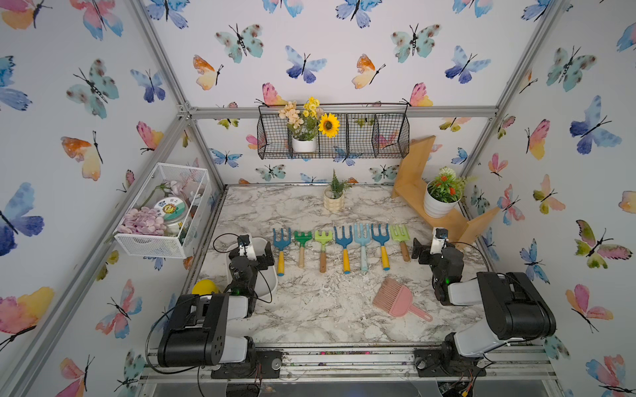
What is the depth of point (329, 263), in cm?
97.5
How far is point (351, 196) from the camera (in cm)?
119.7
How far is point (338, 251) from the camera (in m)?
1.006
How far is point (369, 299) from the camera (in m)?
0.881
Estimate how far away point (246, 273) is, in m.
0.706
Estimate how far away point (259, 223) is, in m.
1.096
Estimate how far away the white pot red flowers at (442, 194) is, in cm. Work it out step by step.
Edge pixels: (428, 214), (456, 174)
Real span ≈ 18.3 cm
Apparent span = √((456 - 428)² + (214 - 174)²) = 49 px
Focal length ≈ 250 px
Depth = focal length · real span / apparent span = 250 · 18.3 / 49 = 93.4 cm
